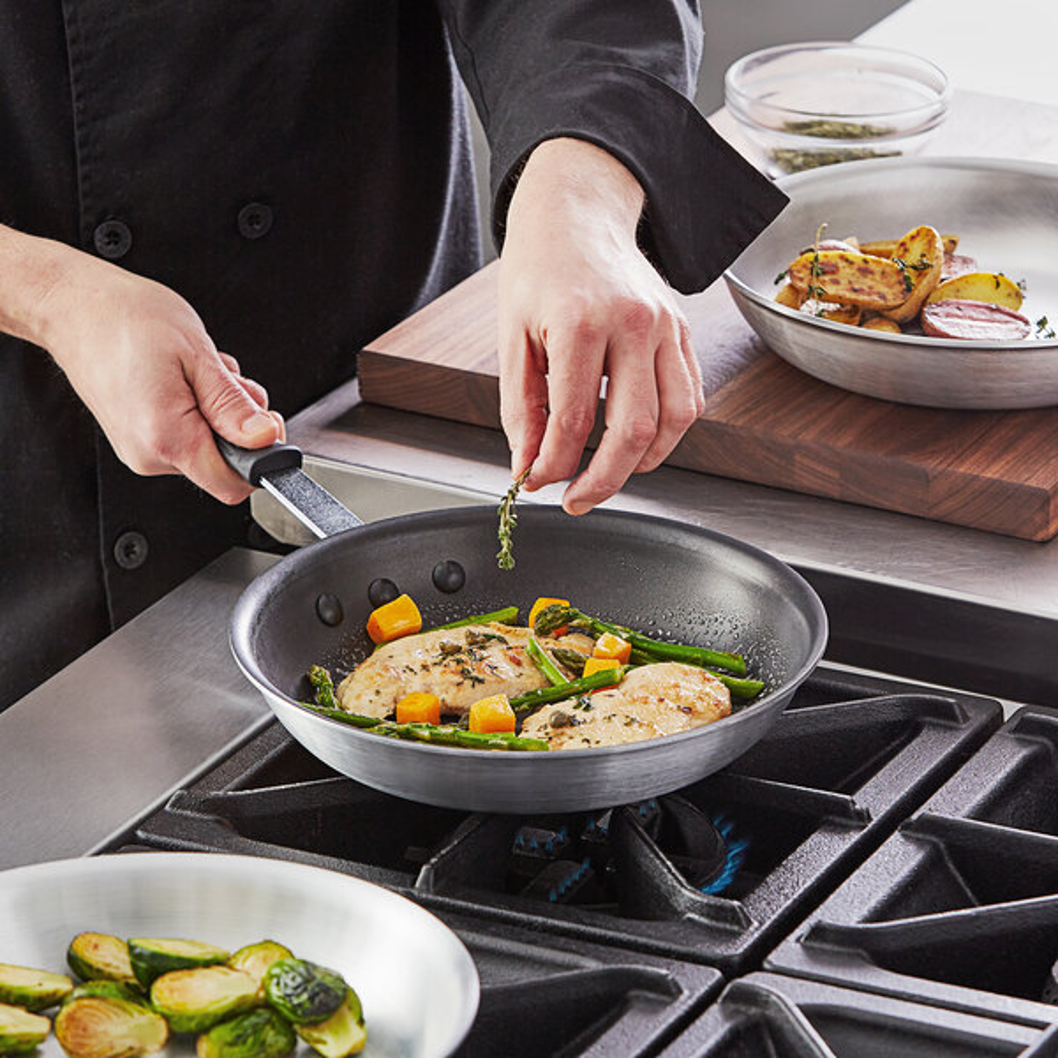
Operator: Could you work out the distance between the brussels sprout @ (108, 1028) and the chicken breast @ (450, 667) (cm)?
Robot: ~25.6 cm
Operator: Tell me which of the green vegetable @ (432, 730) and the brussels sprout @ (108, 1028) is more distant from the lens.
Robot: The green vegetable, by depth.
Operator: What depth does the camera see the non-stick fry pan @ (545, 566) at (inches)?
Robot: It's 47.5 in away.
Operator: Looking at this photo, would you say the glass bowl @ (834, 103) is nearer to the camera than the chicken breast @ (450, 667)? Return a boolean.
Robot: false
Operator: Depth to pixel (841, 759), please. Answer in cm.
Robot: The depth is 112.9 cm.
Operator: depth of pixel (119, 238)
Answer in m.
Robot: About 1.389 m.
